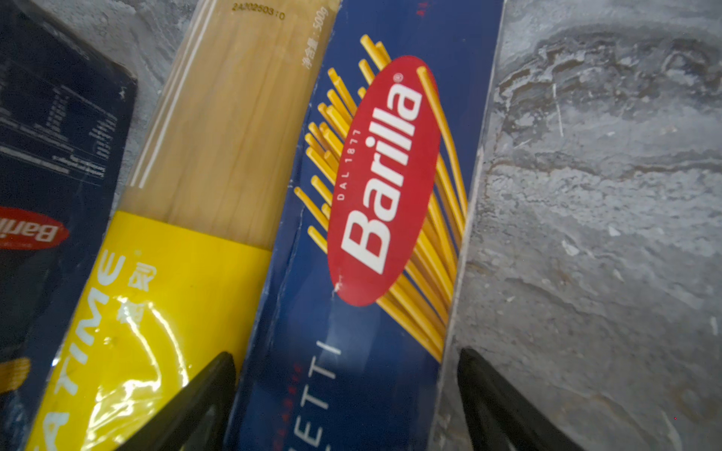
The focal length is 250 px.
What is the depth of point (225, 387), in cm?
8.3
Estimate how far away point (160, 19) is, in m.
0.17
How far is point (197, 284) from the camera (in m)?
0.10
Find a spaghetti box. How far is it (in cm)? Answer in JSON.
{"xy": [390, 176], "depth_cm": 8.3}
